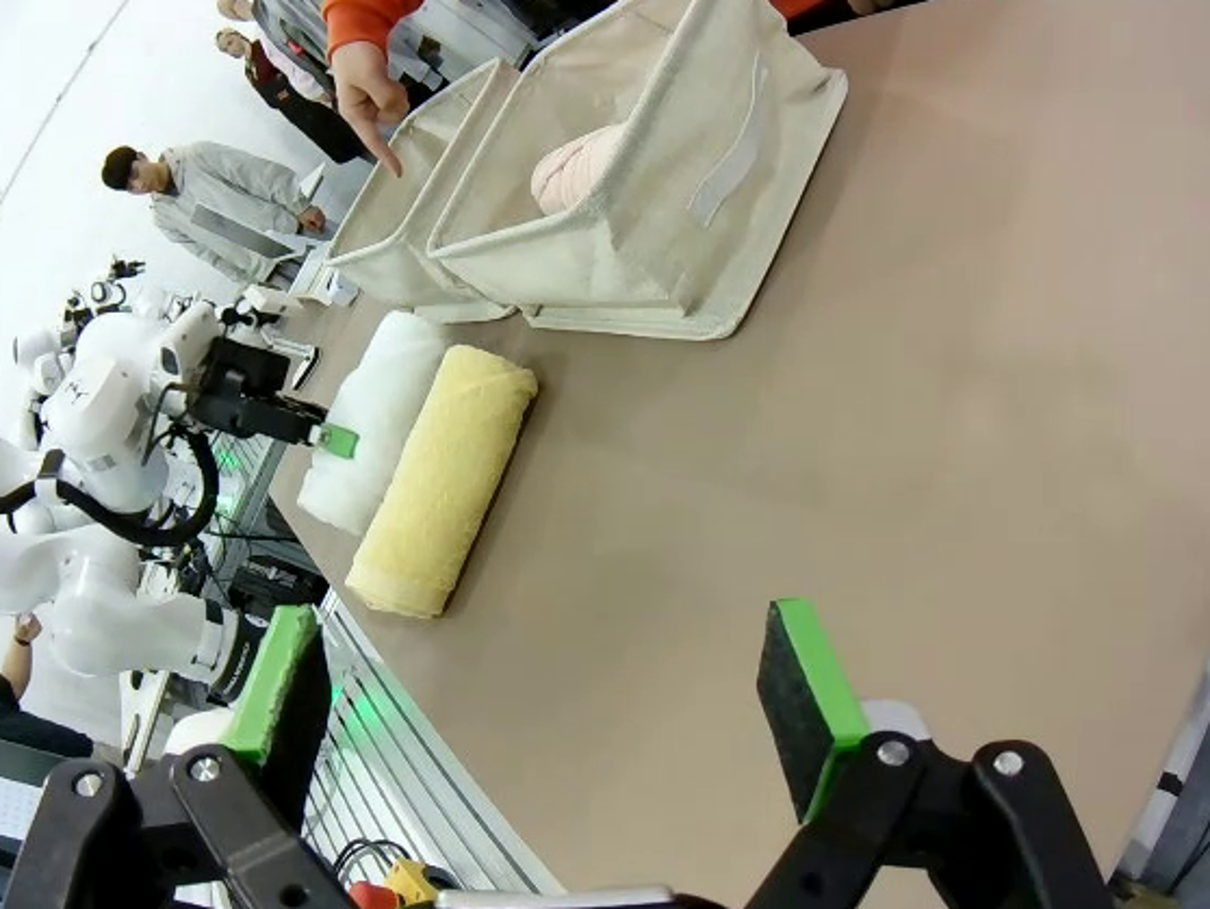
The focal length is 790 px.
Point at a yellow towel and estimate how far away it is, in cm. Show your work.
Pixel: (458, 447)
Edges: (388, 607), (499, 358)
Apparent size = √((499 − 388)² + (607 − 358)²) = 273 px
Actual size ≈ 20.5 cm
Depth = focal length × actual size / apparent size = 790 × 20.5 / 273 = 59.3 cm
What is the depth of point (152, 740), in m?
1.880
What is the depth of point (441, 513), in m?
0.573
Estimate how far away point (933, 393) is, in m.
0.339
